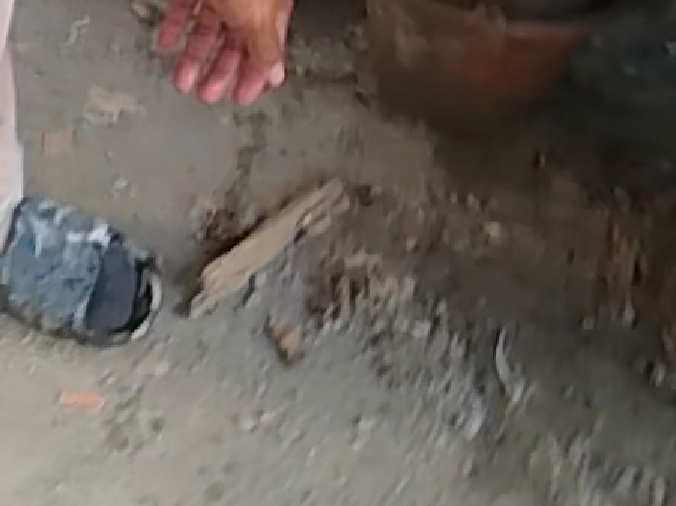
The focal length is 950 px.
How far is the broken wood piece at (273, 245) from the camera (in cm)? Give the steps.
Edge pixels: (189, 304), (344, 184)
Physical size: about 18.5 cm
Apparent size = sqrt((344 - 189)^2 + (304 - 184)^2) = 196 px
Depth = focal length * physical size / apparent size = 950 * 18.5 / 196 = 89.7 cm
